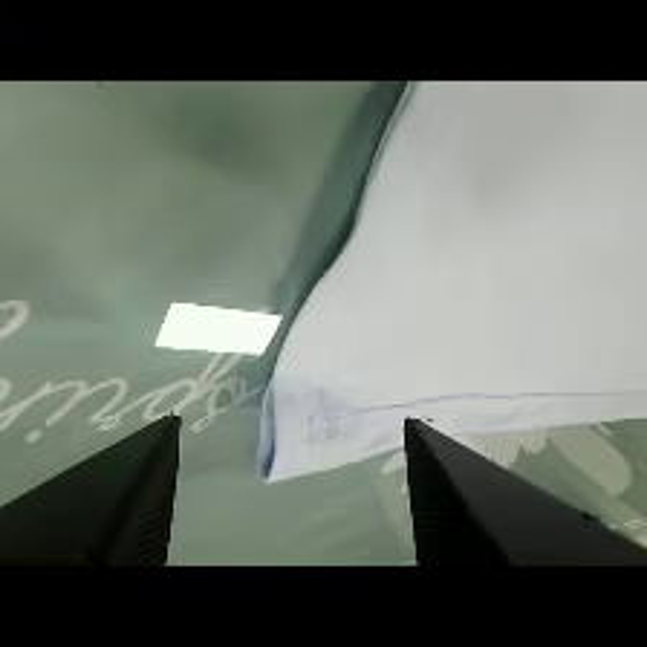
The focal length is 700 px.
(1) Any idea how far the spot at x=218, y=252 is from the spot at x=322, y=434? (in millimeters) Number only.
Solution: 91
(2) what depth is the spot at x=605, y=495 at
(in millimeters) Number only.
Solution: 400
(3) What distance separates the spot at x=322, y=434 from the camera? (in millimeters) Number only.
Solution: 243
(4) How far does the spot at x=596, y=154 sit from the spot at x=220, y=518? (in millimeters) Number only.
Solution: 176
(5) In the actual world, the spot at x=605, y=495 is how far from the spot at x=24, y=192? (in millimeters) Number only.
Solution: 366
(6) nearer the camera? the spot at x=218, y=252 or the spot at x=596, y=154
Solution: spot at x=218, y=252
(7) Does the spot at x=24, y=192 fall at a range of less than 400 mm from the camera? Write 1 for yes and 0 for no.
Solution: 1
